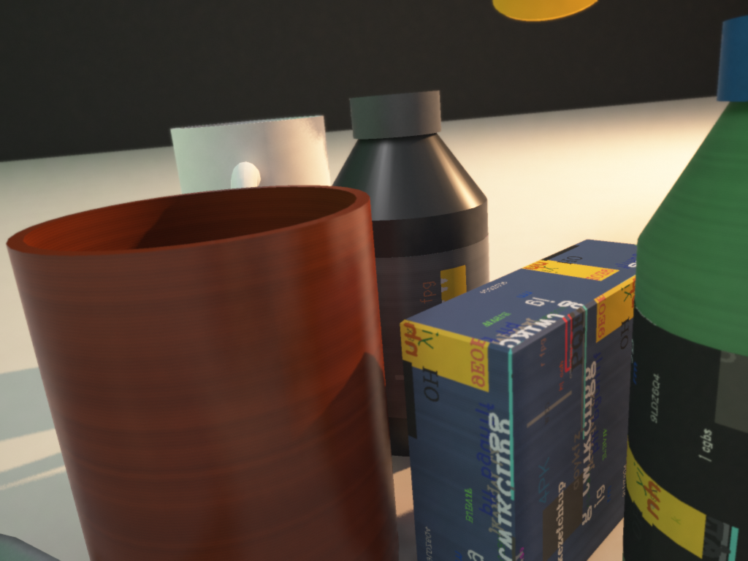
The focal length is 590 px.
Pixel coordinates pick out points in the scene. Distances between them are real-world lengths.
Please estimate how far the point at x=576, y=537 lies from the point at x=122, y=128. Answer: 283.8 centimetres.
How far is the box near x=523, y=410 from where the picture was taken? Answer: 11.8 centimetres.
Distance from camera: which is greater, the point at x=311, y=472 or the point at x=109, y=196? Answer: The point at x=109, y=196.
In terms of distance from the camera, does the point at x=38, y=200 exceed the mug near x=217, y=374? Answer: Yes.
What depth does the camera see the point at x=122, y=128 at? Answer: 262.7 centimetres.
